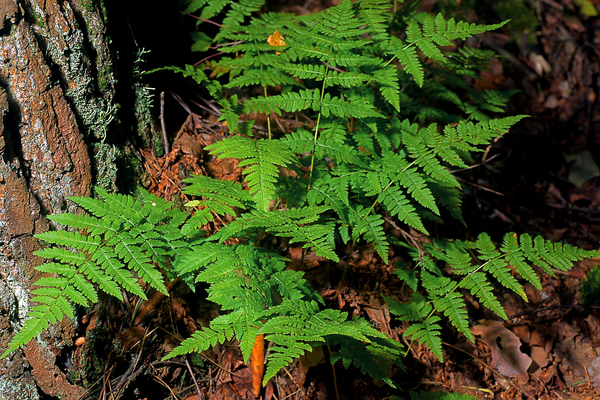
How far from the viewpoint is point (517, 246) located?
2.60 meters

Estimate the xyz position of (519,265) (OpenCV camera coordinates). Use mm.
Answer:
(1447, 432, 2512)

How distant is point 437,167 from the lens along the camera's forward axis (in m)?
2.44

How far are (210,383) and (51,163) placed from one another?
5.44 feet

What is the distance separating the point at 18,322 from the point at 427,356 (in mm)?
2701

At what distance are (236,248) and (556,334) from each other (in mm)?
3000

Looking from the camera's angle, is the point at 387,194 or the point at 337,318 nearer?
the point at 337,318

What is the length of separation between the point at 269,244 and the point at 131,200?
3.22ft

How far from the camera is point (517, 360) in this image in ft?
9.84

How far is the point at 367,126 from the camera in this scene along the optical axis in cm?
293

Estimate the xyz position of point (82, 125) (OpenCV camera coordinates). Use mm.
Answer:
(-1287, -441, 2258)

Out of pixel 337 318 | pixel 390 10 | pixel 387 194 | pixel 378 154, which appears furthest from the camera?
pixel 390 10

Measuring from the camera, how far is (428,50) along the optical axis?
254cm

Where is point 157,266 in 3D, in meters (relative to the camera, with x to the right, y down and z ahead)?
(-0.90, 0.42, 2.42)

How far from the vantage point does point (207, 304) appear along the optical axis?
2639mm

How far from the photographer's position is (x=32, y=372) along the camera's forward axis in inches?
89.8

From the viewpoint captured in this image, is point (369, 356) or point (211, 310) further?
point (211, 310)

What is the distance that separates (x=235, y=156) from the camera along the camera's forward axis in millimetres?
2143

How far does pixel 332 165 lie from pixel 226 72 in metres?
1.20

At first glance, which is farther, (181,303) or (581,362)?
(581,362)

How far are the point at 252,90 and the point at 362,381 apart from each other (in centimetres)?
266

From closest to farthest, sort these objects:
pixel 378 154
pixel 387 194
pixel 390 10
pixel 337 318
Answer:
pixel 337 318, pixel 387 194, pixel 378 154, pixel 390 10

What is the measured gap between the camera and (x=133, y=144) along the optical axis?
2.68 m
